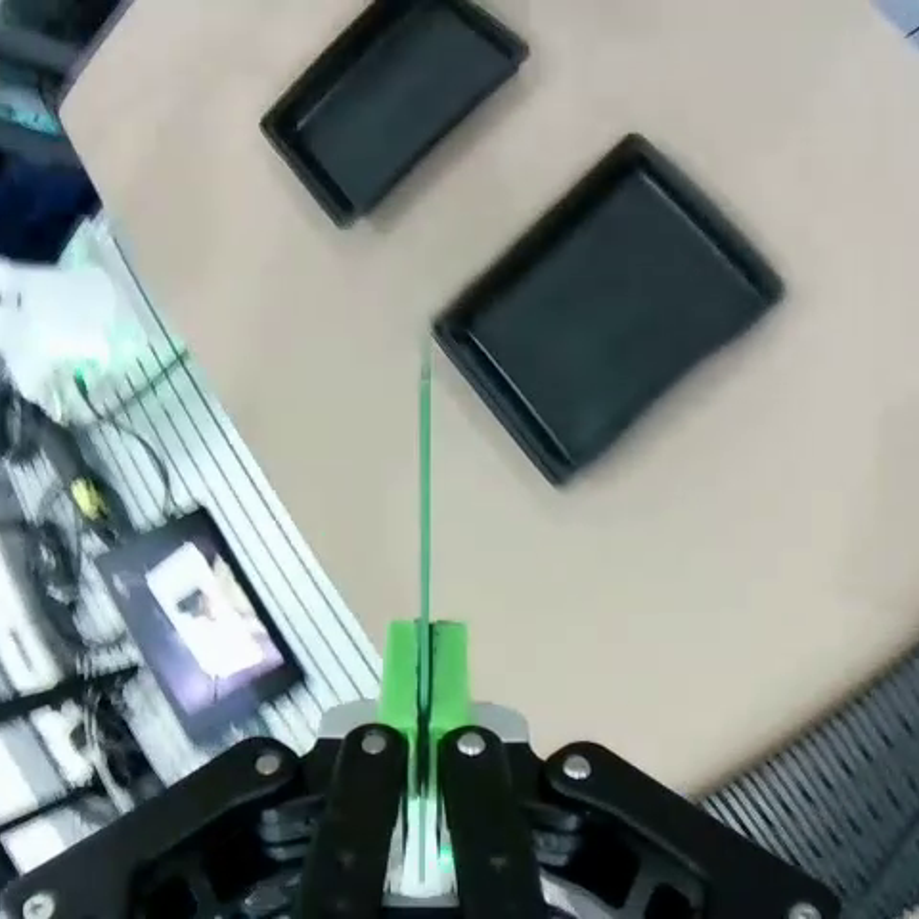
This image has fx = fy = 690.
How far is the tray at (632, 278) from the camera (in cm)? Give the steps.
Real size ≈ 13.1 cm
Edges: (531, 230), (670, 386)
Size in the image = √((670 − 531)² + (386 − 230)²) = 209 px
Depth = focal length × real size ÷ size in the image = 690 × 13.1 ÷ 209 = 43.2 cm
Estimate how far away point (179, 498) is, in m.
0.81
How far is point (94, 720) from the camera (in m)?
0.87
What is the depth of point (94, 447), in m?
0.88
